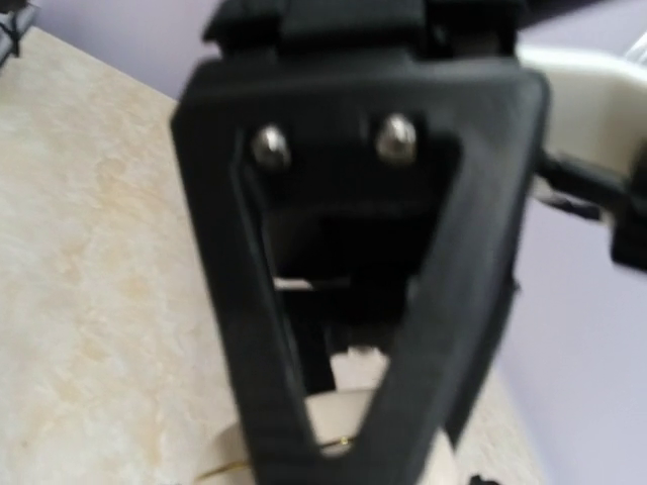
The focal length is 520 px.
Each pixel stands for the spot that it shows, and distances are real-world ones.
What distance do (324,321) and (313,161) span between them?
0.173ft

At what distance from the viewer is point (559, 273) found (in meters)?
0.725

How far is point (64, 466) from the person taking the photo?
253 millimetres

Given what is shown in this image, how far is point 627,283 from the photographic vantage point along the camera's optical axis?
0.636 meters

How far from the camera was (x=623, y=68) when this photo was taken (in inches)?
4.15

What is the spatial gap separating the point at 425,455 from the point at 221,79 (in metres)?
0.069

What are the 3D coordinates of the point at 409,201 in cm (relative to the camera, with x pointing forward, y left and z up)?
(9.0, -1.6, 0.7)

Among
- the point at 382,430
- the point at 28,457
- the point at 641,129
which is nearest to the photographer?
the point at 382,430

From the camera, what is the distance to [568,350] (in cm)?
66.8

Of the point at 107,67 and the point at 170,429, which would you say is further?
the point at 107,67

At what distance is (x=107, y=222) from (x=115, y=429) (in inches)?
7.05

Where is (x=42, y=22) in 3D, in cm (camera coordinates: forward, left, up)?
(55.4, 33.5, 26.8)

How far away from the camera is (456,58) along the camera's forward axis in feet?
0.323

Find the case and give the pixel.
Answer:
[349, 405]

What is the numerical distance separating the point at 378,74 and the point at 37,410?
278 millimetres

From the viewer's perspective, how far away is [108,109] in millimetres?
508

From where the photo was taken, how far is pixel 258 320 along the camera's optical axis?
0.243ft

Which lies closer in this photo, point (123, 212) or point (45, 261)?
point (45, 261)
